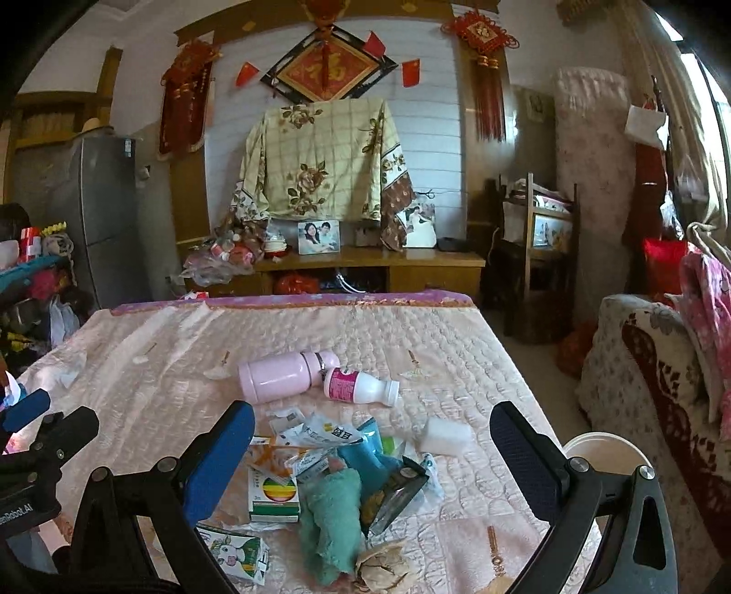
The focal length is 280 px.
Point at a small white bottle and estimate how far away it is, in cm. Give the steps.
Position in the image: (346, 386)
Edge pixels: (324, 382), (398, 394)
Size in pixels = sqrt((398 - 324)**2 + (394 - 382)**2) = 75 px
Real size ~ 11.0 cm
Distance from the camera = focal length * real size / size in pixels = 280 * 11.0 / 75 = 41.1 cm
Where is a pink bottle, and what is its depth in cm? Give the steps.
Position in the image: (290, 374)
Edge pixels: (285, 353), (294, 395)
Size in pixels = sqrt((294 - 285)**2 + (395 - 353)**2) = 43 px
Real size ~ 6.6 cm
Distance from the camera = focal length * real size / size in pixels = 280 * 6.6 / 43 = 43.0 cm
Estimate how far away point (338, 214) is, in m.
1.599
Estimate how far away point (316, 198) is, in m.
1.545
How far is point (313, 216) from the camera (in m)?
1.605
